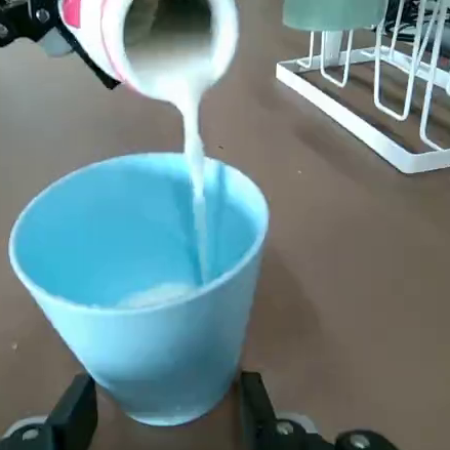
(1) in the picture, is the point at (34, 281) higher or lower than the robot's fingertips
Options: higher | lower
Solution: higher
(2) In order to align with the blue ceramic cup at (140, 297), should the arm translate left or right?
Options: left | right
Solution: left
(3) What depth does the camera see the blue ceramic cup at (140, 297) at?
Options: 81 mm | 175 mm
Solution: 175 mm
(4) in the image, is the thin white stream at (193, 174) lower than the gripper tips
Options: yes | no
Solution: no
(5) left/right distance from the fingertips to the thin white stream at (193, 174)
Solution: 9 mm to the right
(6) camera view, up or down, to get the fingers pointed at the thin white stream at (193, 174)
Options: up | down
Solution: up
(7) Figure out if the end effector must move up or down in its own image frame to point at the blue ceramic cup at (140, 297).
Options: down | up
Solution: up
